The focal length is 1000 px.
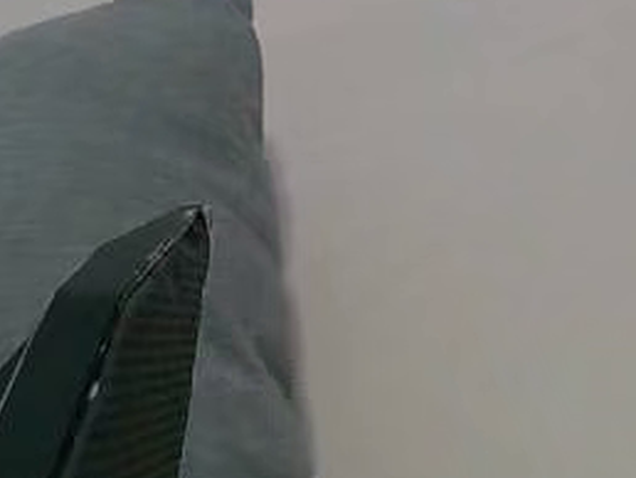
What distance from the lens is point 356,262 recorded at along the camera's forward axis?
362 mm

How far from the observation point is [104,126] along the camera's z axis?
265mm

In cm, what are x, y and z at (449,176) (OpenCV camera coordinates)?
(5.2, -2.5, 39.0)

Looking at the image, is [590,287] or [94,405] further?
[590,287]

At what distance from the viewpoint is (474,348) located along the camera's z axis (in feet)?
1.04

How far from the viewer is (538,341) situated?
0.31 metres

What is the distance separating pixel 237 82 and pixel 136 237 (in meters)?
0.21

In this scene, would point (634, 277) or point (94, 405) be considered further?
point (634, 277)

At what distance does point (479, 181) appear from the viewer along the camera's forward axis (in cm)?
38.3

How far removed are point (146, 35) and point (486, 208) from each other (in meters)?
0.14

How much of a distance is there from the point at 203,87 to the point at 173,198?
0.198ft

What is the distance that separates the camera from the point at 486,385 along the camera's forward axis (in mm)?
306

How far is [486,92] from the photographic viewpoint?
1.414ft

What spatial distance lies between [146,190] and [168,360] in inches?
5.73

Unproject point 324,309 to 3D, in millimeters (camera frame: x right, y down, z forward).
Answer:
(3, 23, 349)

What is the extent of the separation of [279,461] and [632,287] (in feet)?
0.57

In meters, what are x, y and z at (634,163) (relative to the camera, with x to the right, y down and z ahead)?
(0.120, -0.028, 0.370)

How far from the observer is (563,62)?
43.5 centimetres

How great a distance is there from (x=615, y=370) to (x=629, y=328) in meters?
0.02

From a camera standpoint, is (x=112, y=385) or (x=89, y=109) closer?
(x=112, y=385)

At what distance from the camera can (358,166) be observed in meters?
0.41
